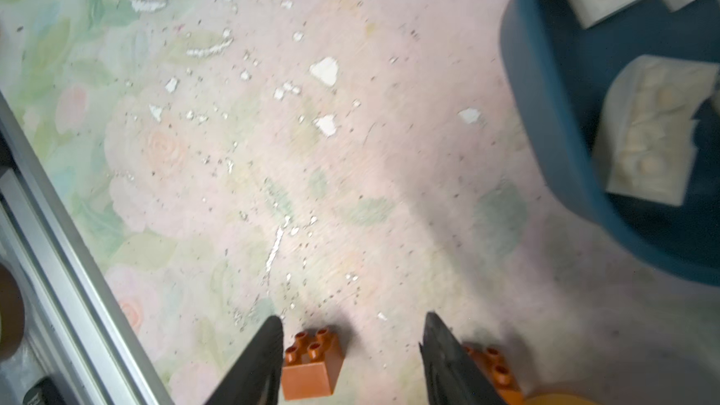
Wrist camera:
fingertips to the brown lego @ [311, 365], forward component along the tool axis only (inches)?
about 1.5 in
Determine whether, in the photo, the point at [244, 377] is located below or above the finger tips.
below
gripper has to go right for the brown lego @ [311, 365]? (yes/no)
no
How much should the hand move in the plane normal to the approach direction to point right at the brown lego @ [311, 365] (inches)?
left: 0.8 in, then down: 3.3 in
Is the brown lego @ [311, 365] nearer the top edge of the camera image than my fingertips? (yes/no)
no
